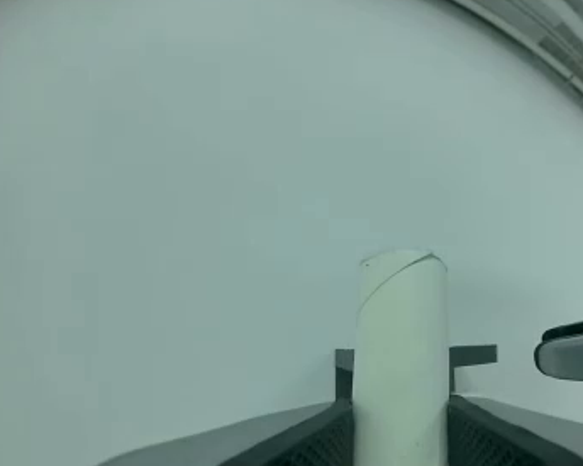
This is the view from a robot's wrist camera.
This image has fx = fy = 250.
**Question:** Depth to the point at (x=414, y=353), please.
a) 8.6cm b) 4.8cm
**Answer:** a) 8.6cm

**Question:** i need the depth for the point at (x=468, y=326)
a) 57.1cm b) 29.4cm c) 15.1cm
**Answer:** b) 29.4cm

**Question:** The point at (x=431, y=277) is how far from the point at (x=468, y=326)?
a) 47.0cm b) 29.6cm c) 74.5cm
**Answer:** b) 29.6cm

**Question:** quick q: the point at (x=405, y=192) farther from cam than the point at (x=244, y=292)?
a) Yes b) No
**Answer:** a) Yes

